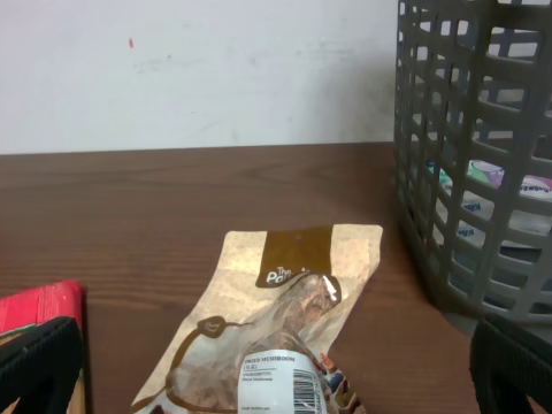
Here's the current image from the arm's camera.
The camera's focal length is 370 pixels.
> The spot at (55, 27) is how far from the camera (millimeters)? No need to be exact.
about 523 mm
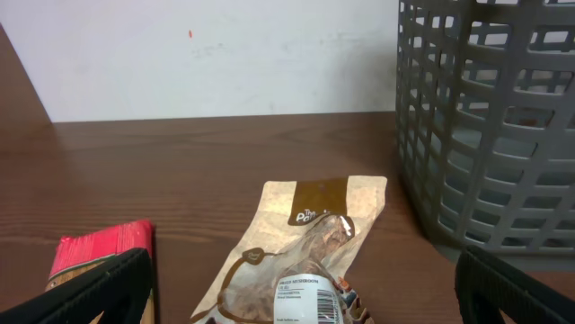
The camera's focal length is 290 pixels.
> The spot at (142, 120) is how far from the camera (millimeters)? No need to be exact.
about 638 mm
